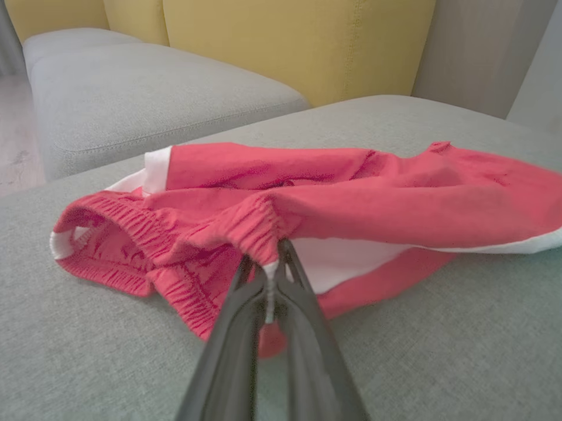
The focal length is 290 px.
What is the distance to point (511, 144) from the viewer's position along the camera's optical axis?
0.381 meters

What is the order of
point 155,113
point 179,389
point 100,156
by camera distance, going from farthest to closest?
1. point 155,113
2. point 100,156
3. point 179,389

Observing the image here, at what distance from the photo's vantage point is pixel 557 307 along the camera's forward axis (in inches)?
7.21

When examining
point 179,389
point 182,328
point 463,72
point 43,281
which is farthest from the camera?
point 463,72

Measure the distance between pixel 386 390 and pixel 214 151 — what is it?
7.04 inches

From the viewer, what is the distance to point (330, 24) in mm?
638

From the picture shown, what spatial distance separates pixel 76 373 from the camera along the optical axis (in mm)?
126

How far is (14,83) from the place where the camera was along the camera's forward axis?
2.141m

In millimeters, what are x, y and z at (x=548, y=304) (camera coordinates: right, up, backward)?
(175, -61, -184)

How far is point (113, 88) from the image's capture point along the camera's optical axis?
1.960 ft

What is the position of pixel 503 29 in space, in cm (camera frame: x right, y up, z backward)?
(50.4, 41.1, -65.7)

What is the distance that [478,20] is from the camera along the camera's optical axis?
0.688 m

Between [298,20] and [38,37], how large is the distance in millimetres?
1891

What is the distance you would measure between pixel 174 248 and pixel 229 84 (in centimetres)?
60.2

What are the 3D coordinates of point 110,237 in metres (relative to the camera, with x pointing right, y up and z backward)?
(-0.112, -0.018, -0.183)

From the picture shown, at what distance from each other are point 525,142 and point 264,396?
0.462 metres

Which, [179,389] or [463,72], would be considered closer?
[179,389]

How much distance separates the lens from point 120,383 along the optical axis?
4.89 inches

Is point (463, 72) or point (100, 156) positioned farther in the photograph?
point (463, 72)

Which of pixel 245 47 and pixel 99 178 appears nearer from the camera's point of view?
pixel 99 178

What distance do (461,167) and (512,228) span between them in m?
0.103

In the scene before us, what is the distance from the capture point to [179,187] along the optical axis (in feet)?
0.633
